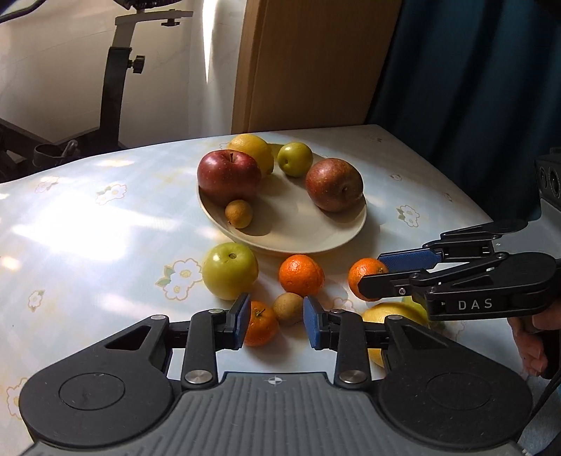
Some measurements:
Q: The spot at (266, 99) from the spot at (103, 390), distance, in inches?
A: It's about 19.1 in.
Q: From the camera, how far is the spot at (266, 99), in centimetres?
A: Its depth is about 43.4 cm.
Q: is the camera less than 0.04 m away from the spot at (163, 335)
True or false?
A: false
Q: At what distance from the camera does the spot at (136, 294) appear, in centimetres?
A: It's about 20.4 cm away.
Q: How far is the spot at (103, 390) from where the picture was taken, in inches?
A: Approximately 1.8 in.
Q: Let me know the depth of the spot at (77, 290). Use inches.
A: It's 7.5 in away.
